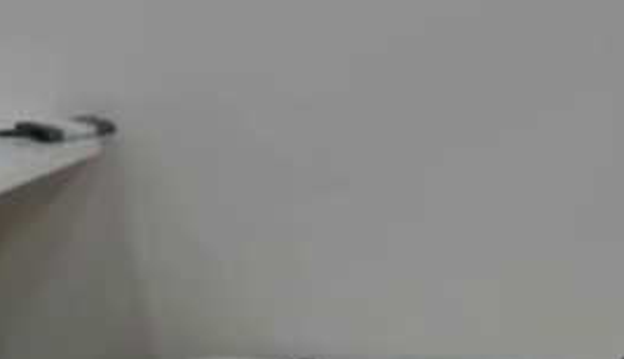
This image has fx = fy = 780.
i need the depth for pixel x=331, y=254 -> About 758 mm
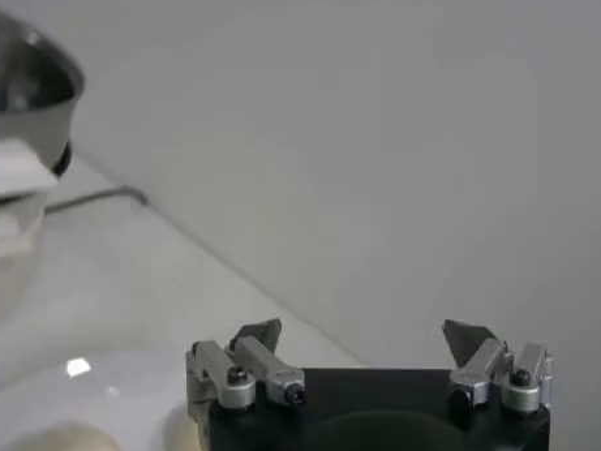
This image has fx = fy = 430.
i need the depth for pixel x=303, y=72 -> About 541 mm
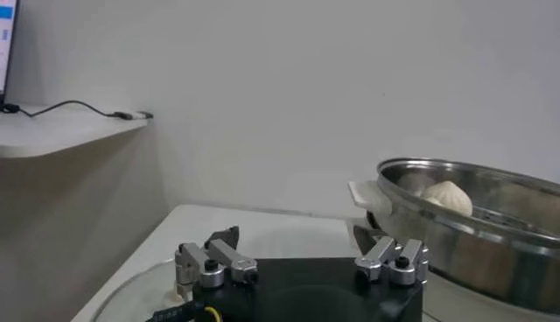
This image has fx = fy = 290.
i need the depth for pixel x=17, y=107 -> About 602 mm
